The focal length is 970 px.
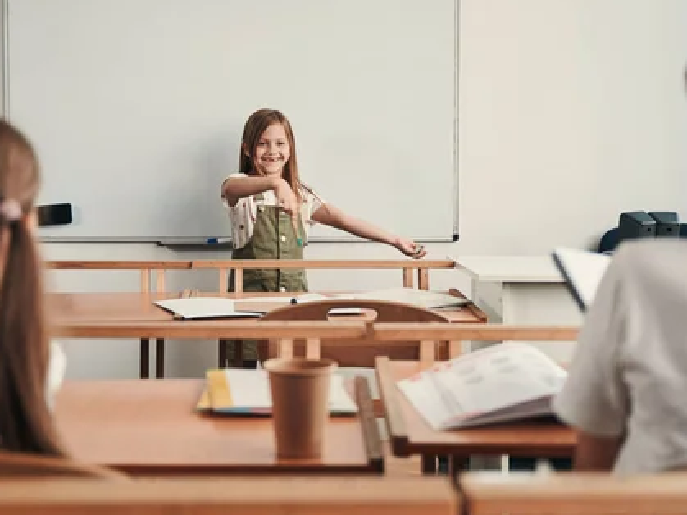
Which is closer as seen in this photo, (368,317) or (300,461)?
(300,461)

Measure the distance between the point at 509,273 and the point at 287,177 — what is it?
122 cm

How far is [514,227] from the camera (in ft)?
12.9

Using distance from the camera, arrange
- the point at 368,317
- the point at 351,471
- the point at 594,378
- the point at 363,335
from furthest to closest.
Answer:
the point at 368,317
the point at 363,335
the point at 351,471
the point at 594,378

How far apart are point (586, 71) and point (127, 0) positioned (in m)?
1.86

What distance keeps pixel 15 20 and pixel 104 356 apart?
1403 mm

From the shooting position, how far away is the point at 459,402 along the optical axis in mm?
1317

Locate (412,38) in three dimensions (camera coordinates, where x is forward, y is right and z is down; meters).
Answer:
(3.87, 0.28, -0.88)

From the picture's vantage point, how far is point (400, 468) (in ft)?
8.59

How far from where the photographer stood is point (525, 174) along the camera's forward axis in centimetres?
391

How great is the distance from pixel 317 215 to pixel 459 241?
2.13 feet

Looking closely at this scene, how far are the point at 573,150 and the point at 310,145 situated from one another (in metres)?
1.06

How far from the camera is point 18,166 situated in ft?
3.44

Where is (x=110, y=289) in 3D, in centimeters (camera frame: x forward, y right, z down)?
(396, -95, 13)

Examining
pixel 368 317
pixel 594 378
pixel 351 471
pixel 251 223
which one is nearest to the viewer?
pixel 594 378

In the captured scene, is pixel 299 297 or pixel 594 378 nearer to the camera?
pixel 594 378

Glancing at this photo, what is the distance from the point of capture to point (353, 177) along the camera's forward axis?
392cm

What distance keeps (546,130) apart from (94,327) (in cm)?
275

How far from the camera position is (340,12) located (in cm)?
385

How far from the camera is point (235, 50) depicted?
3865 mm

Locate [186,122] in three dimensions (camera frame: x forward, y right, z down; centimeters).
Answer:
(388, -63, -54)

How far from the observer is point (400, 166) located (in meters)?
3.91

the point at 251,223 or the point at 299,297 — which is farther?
the point at 251,223
